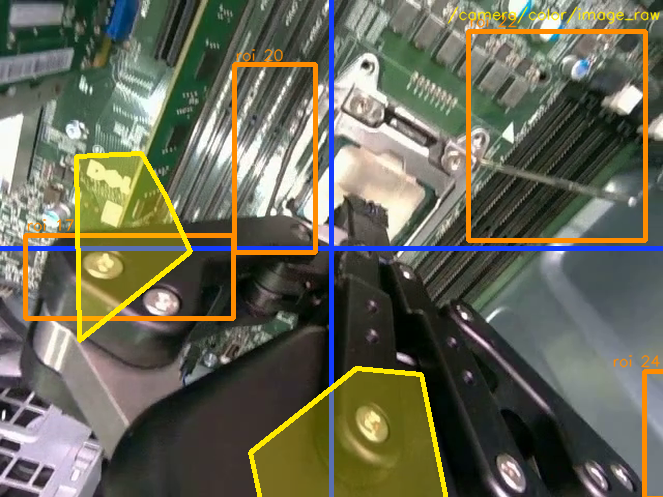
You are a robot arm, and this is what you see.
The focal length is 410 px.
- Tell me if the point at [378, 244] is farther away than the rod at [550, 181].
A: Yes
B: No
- B
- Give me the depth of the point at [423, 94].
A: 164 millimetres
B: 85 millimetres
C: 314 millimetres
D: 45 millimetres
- A
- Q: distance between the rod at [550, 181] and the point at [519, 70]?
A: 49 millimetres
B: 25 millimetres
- A
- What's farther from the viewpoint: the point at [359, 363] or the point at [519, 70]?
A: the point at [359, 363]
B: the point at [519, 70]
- B
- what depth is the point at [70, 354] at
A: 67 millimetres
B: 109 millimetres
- A
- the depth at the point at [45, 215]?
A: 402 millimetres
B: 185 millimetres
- B
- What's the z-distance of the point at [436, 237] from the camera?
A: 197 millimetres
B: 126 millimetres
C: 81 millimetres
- A
